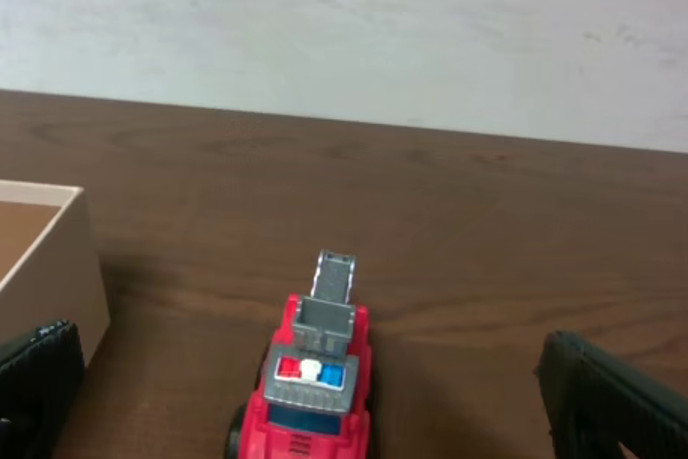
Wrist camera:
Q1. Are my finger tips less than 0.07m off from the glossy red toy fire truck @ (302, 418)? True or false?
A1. False

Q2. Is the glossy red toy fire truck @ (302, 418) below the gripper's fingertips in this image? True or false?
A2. True

